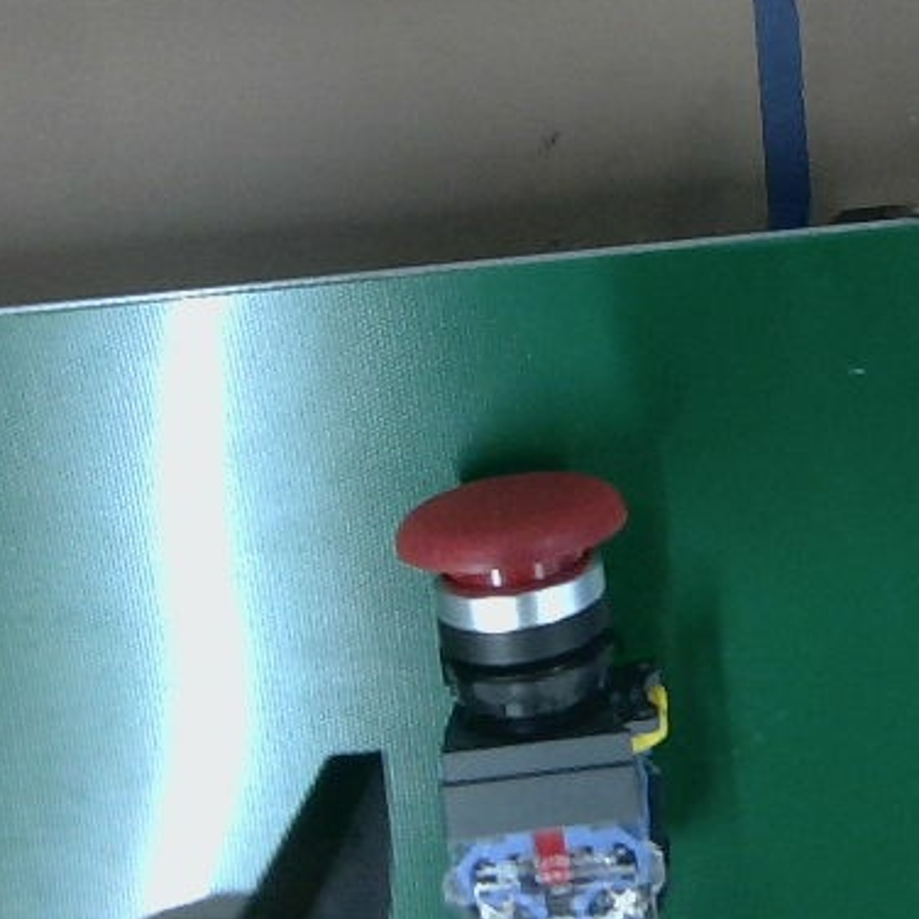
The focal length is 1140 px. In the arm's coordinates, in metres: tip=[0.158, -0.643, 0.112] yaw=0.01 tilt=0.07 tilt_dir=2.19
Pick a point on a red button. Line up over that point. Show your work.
Red button: at (502, 534)
Spot straight below the gripper: (694, 668)
Offset right in the picture ~ -0.031 m
Offset up in the picture ~ 0.031 m
Picture right, in the arm's axes = (cos(yaw), sin(yaw)) = (cos(0.01), sin(0.01)) = (1.000, 0.010)
Picture up, in the arm's axes = (-sin(yaw), cos(yaw)) = (-0.010, 1.000)
Move = offset right * picture right + offset up * picture up = -0.031 * (1.000, 0.010) + 0.031 * (-0.010, 1.000) = (-0.031, 0.031) m
Goal = tip + move = (0.158, -0.643) + (-0.031, 0.031) = (0.127, -0.612) m
Length of the move = sqrt((-0.031)**2 + 0.031**2) = 0.044 m
Lined up already (within 0.02 m)? 0.044 >= 0.02, so no
